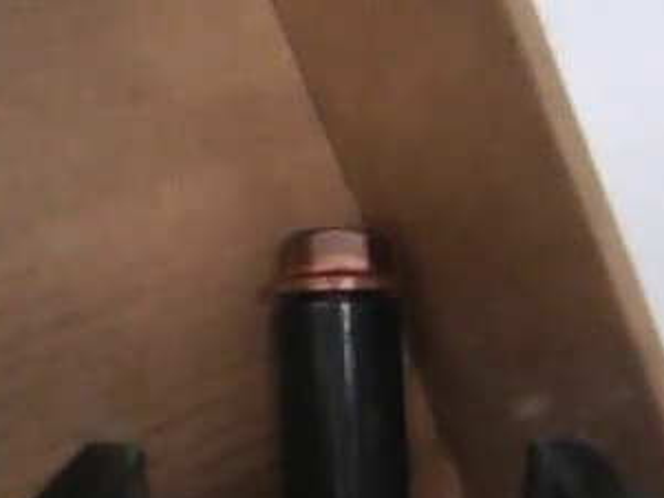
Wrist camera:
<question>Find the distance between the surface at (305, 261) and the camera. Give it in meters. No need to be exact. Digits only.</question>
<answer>0.16</answer>
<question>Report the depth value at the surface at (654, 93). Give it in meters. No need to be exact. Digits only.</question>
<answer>0.21</answer>
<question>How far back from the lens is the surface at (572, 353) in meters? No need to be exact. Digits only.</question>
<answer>0.14</answer>
